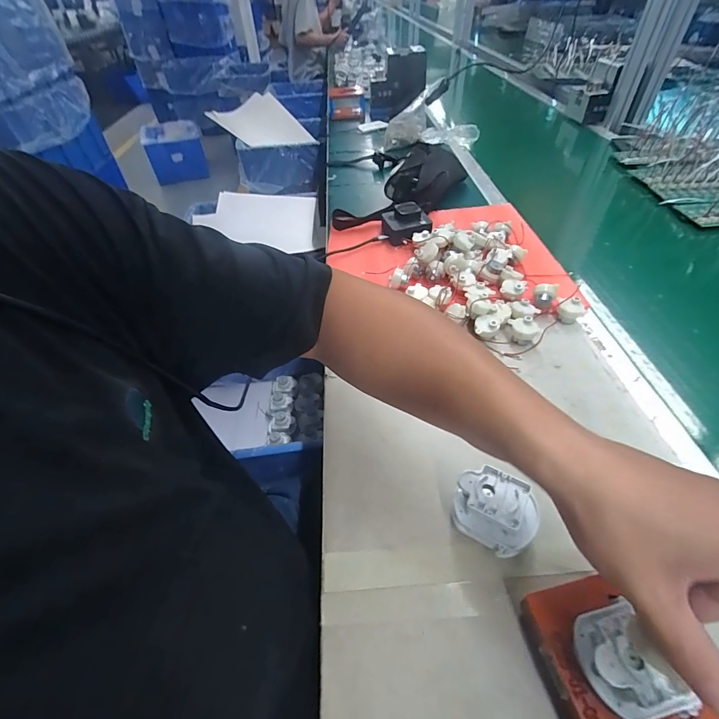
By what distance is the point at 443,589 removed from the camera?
308 mm

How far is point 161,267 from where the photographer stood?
232 millimetres

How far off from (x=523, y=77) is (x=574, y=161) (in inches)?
30.12

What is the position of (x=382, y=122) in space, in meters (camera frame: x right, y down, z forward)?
(0.074, -0.778, 1.230)

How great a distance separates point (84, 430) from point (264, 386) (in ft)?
2.781

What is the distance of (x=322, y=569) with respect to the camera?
328 millimetres

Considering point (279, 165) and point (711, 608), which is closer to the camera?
point (711, 608)

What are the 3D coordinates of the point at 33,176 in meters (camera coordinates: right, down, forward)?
(-0.170, -0.095, 0.195)

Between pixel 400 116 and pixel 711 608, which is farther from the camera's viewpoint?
pixel 400 116

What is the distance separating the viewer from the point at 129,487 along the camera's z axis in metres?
0.204

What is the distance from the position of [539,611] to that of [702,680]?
10.4 centimetres

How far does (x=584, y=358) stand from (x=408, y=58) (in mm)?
1288

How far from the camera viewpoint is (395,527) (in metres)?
0.345

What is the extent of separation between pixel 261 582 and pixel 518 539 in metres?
0.212

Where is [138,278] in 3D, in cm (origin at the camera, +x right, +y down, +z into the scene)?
(-13.2, -4.9, 22.4)

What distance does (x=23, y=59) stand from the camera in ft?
3.824

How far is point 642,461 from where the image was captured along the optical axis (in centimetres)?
21.5

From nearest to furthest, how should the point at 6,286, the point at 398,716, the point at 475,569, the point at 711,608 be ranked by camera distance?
the point at 6,286 < the point at 711,608 < the point at 398,716 < the point at 475,569

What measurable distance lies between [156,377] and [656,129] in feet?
3.999

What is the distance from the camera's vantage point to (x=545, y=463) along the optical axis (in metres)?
0.211

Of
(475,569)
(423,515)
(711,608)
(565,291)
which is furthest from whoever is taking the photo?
(565,291)

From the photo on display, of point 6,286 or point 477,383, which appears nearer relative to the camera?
point 6,286

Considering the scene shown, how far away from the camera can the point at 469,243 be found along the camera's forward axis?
0.586 meters
